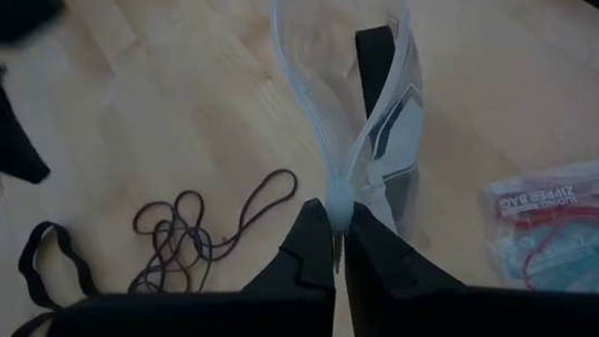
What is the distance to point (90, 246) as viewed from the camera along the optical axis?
0.327 metres

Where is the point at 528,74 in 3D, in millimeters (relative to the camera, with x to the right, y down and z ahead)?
(167, -68, 258)

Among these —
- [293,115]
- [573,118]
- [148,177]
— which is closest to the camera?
[573,118]

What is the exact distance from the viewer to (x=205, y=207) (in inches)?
11.98

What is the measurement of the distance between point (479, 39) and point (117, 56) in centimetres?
36.7

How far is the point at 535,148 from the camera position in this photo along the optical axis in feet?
0.793

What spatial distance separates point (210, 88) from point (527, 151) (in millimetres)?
269

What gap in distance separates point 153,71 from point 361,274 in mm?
365

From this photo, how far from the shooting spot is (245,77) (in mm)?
334

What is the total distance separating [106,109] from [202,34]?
13.0 centimetres

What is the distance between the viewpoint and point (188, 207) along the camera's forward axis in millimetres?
309

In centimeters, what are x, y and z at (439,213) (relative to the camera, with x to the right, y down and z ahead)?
(9.6, 3.1, 24.8)

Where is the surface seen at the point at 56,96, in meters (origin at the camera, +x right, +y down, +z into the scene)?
(-0.281, -0.083, 0.408)

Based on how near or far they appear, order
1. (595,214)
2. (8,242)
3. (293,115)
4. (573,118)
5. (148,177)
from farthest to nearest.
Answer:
(8,242)
(148,177)
(293,115)
(573,118)
(595,214)

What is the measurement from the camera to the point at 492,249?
23.1 centimetres

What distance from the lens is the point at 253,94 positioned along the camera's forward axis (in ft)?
1.068

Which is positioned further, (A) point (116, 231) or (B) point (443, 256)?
(A) point (116, 231)

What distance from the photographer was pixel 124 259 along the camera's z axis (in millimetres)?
312

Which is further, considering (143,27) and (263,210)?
(143,27)

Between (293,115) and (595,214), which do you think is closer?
(595,214)

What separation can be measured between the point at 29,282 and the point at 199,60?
0.265 metres

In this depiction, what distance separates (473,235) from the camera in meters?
0.237

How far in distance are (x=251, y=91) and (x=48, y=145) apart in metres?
0.243
